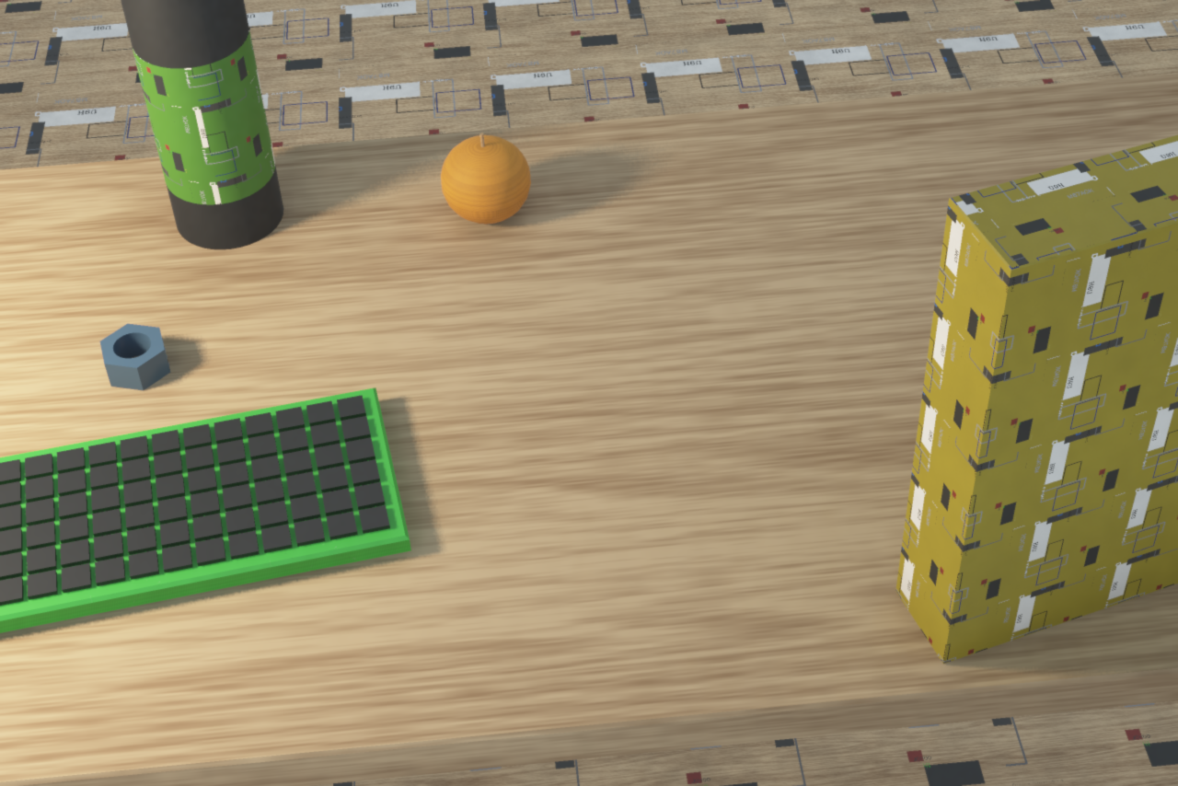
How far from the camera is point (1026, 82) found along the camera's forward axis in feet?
8.187

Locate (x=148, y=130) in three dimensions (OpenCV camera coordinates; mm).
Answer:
(-604, -360, 2482)

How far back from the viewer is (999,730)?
1740mm

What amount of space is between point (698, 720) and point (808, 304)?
1.112 ft

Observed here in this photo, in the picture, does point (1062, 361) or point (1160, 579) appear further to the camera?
point (1160, 579)

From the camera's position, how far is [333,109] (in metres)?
2.502

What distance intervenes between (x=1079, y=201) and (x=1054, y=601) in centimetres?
26.0

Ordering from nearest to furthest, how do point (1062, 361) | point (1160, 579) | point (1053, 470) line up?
point (1062, 361) < point (1053, 470) < point (1160, 579)

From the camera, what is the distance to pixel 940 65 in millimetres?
2530

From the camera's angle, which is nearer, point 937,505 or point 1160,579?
point 937,505

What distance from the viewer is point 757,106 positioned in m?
2.476

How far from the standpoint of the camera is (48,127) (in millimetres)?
2494

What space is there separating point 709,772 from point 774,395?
68.2 centimetres

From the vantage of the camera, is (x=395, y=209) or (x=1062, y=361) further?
(x=395, y=209)

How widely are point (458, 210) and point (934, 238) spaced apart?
327mm

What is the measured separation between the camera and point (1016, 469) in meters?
0.888

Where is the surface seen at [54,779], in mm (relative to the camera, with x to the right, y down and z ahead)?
(-281, 203, 951)

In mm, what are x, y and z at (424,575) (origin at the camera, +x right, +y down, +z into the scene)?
(-94, 105, 1041)

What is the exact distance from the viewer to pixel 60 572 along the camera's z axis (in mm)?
1034

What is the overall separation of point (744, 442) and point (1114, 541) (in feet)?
0.784

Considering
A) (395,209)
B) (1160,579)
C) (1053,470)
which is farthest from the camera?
(395,209)

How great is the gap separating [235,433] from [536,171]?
32.8cm

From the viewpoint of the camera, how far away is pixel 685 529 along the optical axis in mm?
1060
